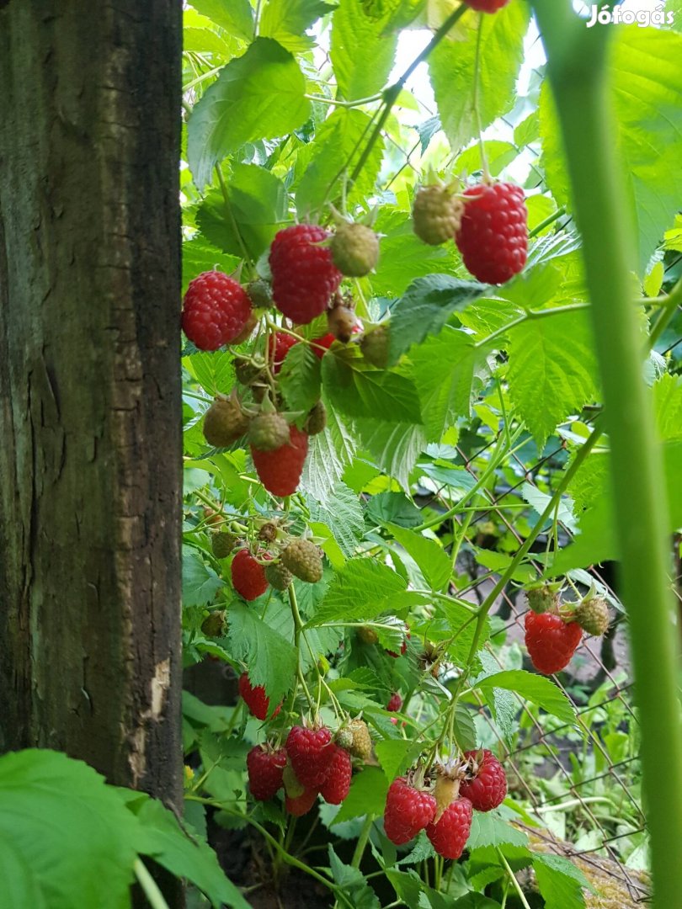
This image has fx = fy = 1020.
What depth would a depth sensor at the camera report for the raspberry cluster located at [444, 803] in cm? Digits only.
34.6
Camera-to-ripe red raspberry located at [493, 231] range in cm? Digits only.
24.7
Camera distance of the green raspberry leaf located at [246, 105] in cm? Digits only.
28.4
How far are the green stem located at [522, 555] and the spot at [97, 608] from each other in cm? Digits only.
12.9
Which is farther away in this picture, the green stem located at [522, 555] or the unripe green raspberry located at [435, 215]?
green stem
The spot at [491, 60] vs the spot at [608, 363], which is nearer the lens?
spot at [608, 363]
